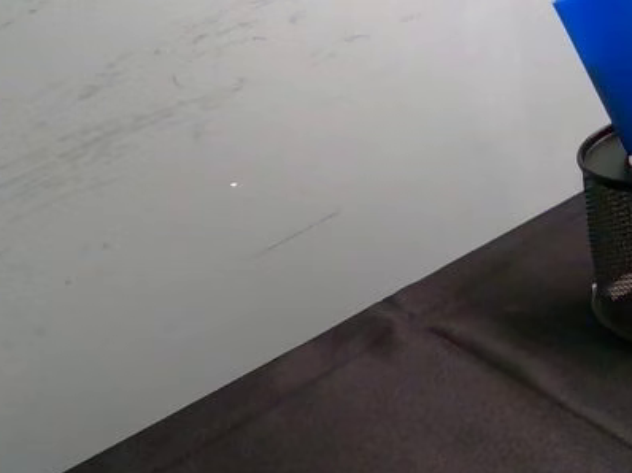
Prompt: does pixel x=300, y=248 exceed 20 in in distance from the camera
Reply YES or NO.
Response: YES

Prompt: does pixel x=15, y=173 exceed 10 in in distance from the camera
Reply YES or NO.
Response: YES

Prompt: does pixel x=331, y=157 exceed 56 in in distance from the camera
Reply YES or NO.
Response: NO

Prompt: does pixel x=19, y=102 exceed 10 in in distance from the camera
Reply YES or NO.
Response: YES

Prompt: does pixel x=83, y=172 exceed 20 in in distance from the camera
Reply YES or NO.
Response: YES

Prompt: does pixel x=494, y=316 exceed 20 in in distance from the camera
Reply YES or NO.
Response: NO

